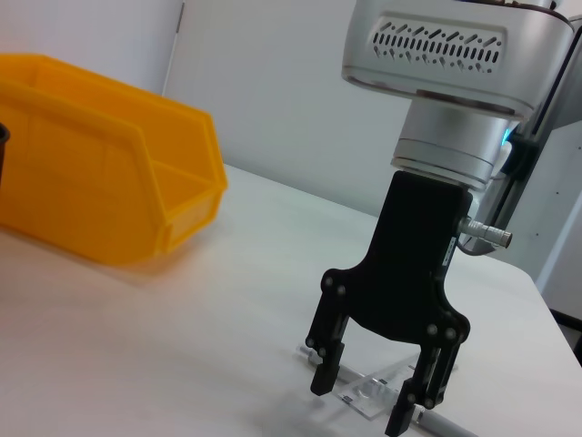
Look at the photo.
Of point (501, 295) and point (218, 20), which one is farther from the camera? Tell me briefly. It's point (218, 20).
